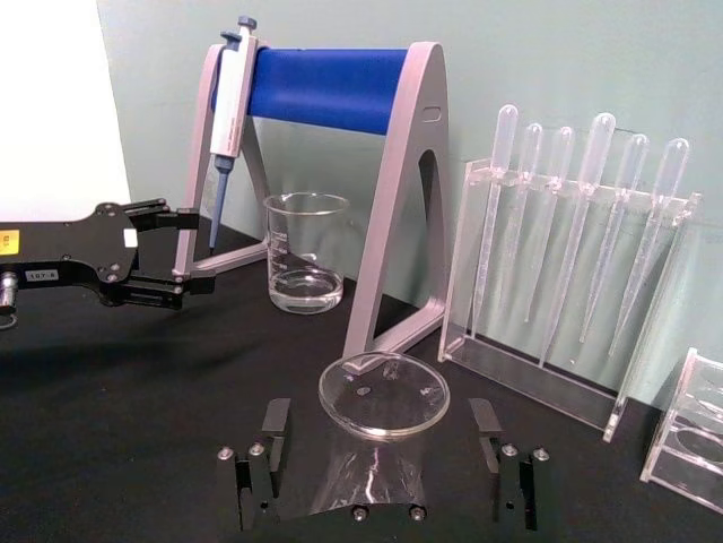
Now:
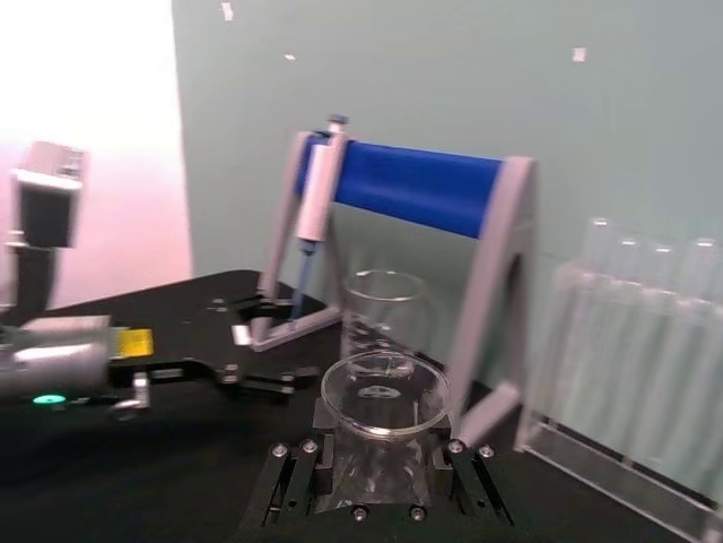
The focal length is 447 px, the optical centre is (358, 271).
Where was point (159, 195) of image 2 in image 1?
[88, 138]
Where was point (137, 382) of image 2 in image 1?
[4, 283]
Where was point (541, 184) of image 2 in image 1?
[460, 87]
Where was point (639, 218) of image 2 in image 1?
[553, 113]
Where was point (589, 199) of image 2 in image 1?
[505, 98]
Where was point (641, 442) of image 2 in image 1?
[559, 346]
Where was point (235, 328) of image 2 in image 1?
[125, 232]
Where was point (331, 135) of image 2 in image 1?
[240, 39]
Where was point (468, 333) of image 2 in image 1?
[378, 234]
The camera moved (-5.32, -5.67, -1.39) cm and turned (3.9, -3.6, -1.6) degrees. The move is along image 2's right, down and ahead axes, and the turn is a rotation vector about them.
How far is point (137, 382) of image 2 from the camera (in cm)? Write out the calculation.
Same point in image 1: (4, 283)
Lens distortion: small
With the camera's turn undone = (4, 283) rotated by (-3.9, 3.6, 1.6) degrees = (46, 303)
Disparity in x = 46 − 137 = -91 px
Pixels from centre = 46 − 358 = -312 px
Depth = (focal length × move right − pixels from centre × move ahead) / disparity = (447 × (-5.32) − (-312) × (-1.39)) / (-91) = (-2378.04 − 433.68) / (-91) = -2811.72 / (-91) = 30.9 cm
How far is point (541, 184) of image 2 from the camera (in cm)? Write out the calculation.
Same point in image 1: (460, 87)
Lens distortion: small
With the camera's turn undone = (460, 87) rotated by (-3.9, 3.6, 1.6) degrees = (492, 122)
Disparity in y = 122 − 184 = -62 px
Pixels from centre = 122 − 271 = -149 px
Depth = (focal length × move down − pixels from centre × move ahead) / disparity = (447 × (-5.67) − (-149) × (-1.39)) / (-62) = (-2534.49 − 207.11) / (-62) = -2741.6 / (-62) = 44.2 cm
